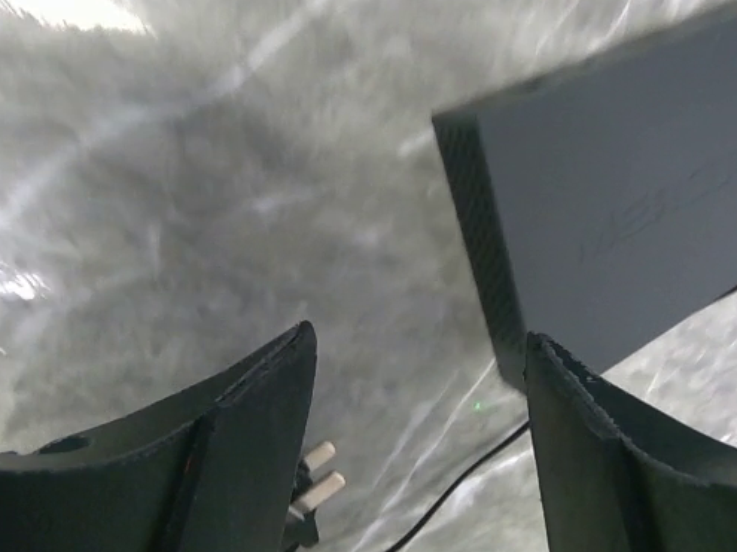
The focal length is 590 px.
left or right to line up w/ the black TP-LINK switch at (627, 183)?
right
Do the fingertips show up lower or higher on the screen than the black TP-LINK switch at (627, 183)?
lower
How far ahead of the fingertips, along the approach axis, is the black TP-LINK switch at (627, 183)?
57 mm
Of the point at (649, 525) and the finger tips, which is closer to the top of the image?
the finger tips
